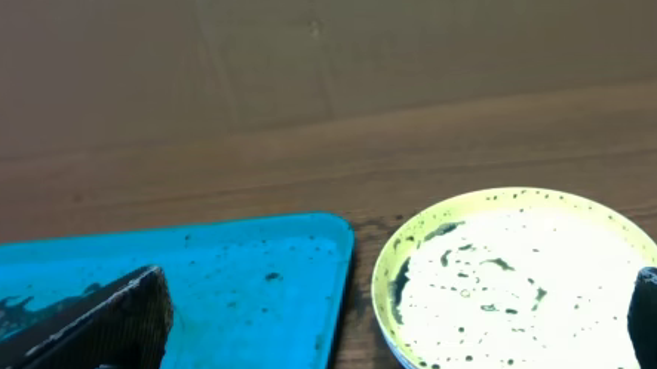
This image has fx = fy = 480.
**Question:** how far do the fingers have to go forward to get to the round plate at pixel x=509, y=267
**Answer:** About 18.8 centimetres.

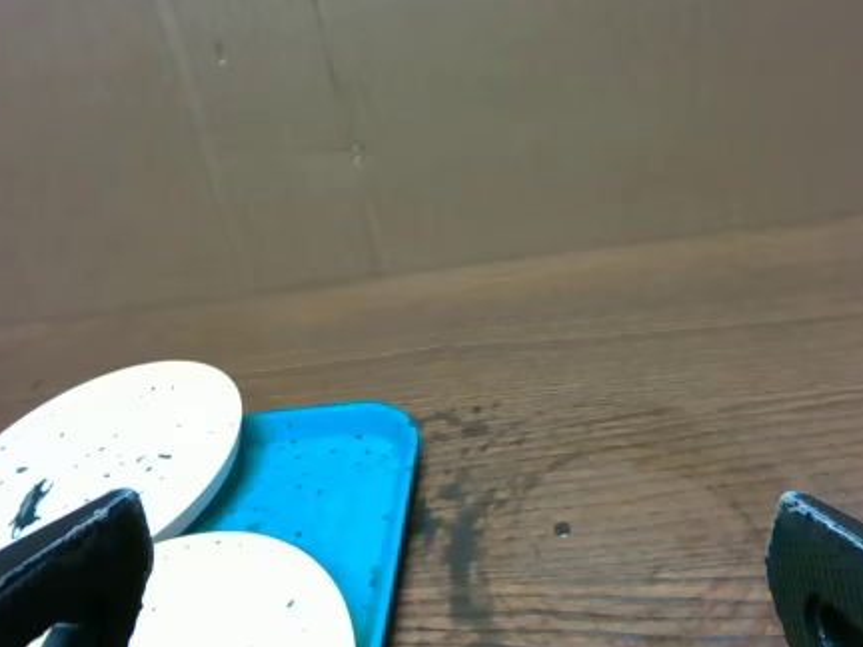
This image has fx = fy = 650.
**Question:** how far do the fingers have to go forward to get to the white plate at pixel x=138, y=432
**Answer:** About 28.4 centimetres.

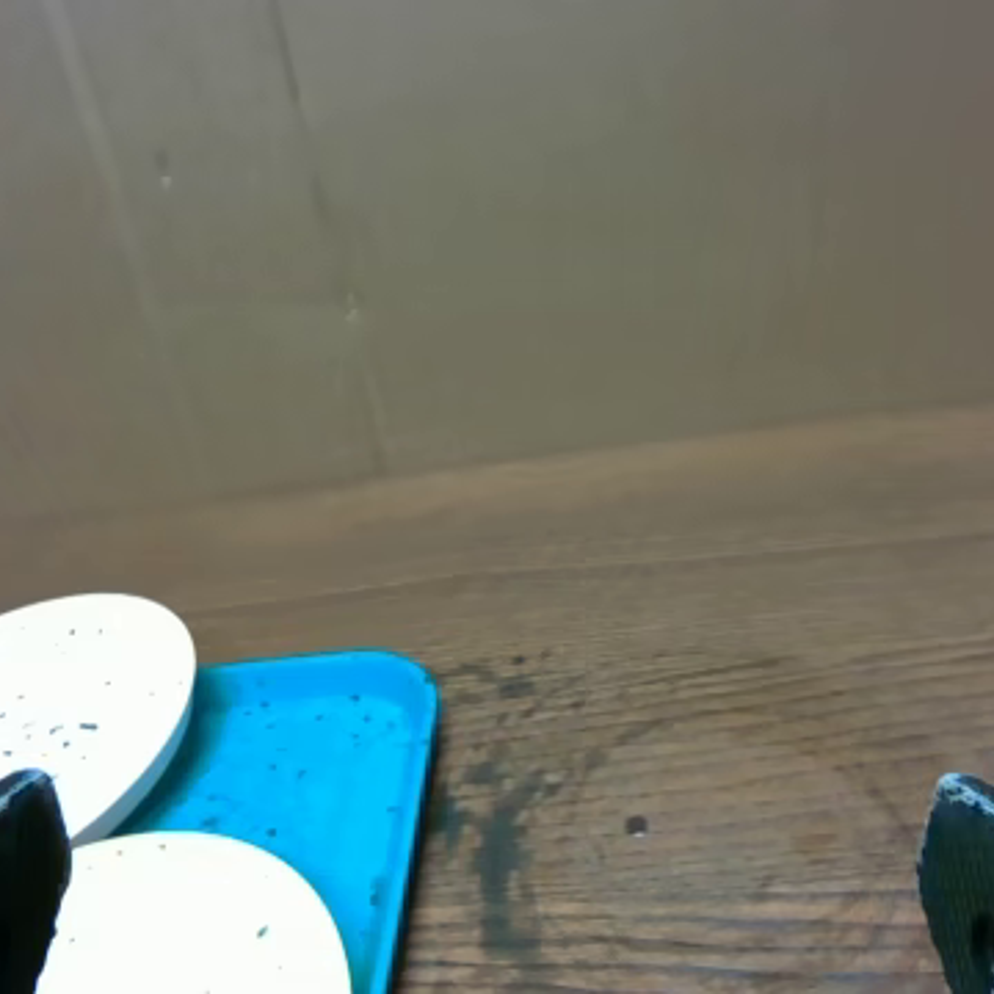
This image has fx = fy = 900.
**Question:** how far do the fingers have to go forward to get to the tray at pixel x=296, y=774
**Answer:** About 22.0 centimetres.

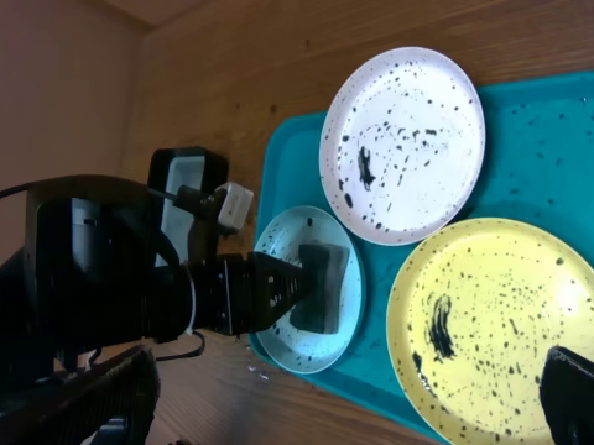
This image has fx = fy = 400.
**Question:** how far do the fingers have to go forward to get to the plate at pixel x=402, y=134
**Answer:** About 31.8 centimetres.

